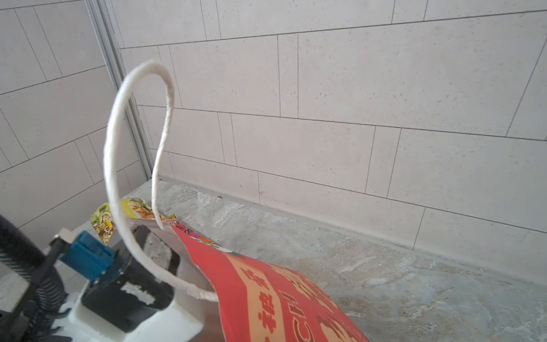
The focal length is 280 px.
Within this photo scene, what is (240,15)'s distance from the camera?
53.7 centimetres

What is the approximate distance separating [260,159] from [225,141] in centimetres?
10.0

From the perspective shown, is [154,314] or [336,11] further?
[336,11]

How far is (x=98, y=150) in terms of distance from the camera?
0.74 metres

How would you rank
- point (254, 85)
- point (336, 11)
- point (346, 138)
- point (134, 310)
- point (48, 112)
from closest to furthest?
point (134, 310) → point (336, 11) → point (346, 138) → point (254, 85) → point (48, 112)

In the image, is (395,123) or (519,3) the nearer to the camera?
(519,3)

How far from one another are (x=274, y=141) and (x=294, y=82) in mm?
120

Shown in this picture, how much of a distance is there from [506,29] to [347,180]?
0.895ft

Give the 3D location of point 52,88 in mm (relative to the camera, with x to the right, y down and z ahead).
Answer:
(-528, -185, 629)

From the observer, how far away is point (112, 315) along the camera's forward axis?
0.12 m

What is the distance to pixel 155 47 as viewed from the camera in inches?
26.21

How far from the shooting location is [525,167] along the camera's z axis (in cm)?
43.5

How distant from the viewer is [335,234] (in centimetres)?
57.3

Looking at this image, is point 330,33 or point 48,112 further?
point 48,112

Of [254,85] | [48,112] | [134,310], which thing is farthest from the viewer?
[48,112]

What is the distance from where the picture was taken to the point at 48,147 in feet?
2.08

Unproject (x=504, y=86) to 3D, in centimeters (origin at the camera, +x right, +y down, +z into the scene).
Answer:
(28.5, -9.4, 41.5)

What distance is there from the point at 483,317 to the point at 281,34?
0.50 m

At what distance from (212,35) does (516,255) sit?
0.63 metres

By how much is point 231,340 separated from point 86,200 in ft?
2.67

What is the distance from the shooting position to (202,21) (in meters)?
0.58

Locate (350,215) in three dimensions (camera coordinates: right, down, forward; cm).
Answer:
(15.2, 8.7, 58.8)

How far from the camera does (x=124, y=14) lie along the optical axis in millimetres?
671
